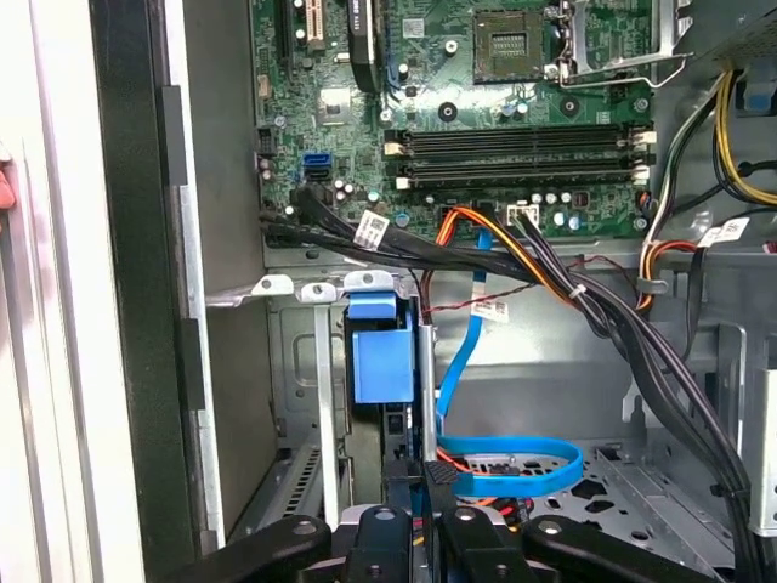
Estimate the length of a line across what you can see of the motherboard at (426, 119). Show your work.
Physical size ≈ 24.5 cm
Edge pixels: (256, 119), (650, 119)
Size in the image = 650 − 256 = 394 px
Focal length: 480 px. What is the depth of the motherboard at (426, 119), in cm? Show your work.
Depth = focal length × physical size ÷ size in the image = 480 × 24.5 ÷ 394 = 29.8 cm
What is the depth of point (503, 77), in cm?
29.5
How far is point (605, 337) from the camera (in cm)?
26.0
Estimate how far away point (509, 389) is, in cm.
33.3
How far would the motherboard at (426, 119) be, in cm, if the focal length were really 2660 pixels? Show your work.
Depth = focal length × physical size ÷ size in the image = 2660 × 24.5 ÷ 394 = 165.4 cm
